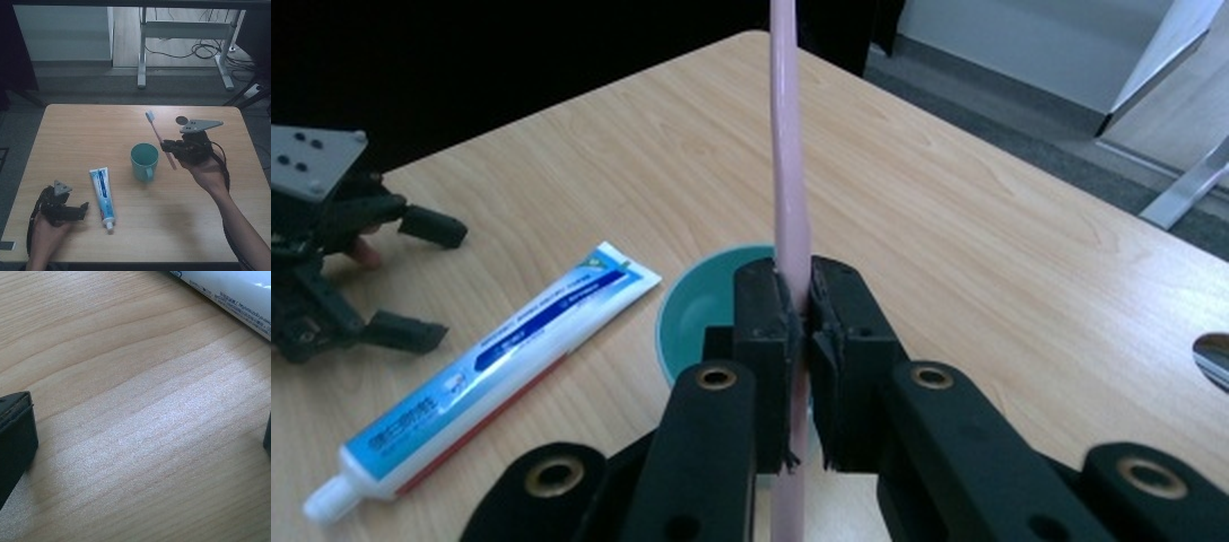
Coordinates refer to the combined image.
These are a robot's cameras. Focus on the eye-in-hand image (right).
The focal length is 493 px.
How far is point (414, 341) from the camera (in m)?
0.29
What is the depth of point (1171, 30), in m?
1.27
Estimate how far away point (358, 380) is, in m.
0.30
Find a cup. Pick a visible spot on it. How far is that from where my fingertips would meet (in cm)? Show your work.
Where the fingertips would meet: pixel (788, 299), depth ≈ 11.2 cm
Cup: pixel (708, 306), depth ≈ 23.6 cm
Forward = object depth - fingertip depth = 23.6 - 11.2 = 12.4 cm
Right of the fingertips ≈ -2.8 cm
Down from the fingertips ≈ 1.1 cm
Total distance = √(forward² + right² + down²) = √(12.4² + (-2.8)² + 1.1²) = 12.8 cm
